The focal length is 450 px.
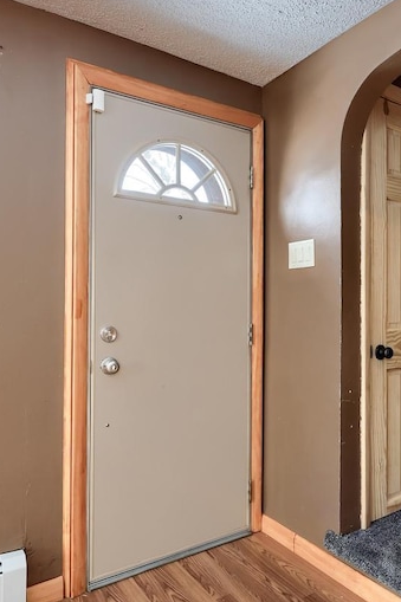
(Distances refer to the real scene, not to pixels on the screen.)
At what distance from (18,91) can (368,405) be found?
1960mm

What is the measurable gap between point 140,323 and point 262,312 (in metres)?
0.68

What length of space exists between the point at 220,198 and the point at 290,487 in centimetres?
147

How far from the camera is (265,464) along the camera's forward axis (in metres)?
2.31

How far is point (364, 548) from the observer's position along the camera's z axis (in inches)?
70.7

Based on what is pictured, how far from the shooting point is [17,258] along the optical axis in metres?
1.79

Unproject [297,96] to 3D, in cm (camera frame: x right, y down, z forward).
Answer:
(48, -100, 215)

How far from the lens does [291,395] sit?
2162 mm

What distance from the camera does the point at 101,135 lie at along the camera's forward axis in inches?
75.5

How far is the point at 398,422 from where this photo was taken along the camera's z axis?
2.11m

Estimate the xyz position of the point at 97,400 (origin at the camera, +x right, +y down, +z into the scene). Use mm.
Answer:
(-417, 414, 1900)

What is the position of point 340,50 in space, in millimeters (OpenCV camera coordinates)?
(624, -1107, 1919)

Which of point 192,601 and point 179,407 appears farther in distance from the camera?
point 179,407

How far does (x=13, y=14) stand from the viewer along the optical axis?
1799 millimetres

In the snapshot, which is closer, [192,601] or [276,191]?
[192,601]

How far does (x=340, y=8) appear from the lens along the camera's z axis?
5.69 ft

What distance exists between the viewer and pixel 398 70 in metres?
1.78

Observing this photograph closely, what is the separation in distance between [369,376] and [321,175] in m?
0.96

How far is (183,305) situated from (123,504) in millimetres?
900

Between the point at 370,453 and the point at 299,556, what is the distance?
1.93 ft
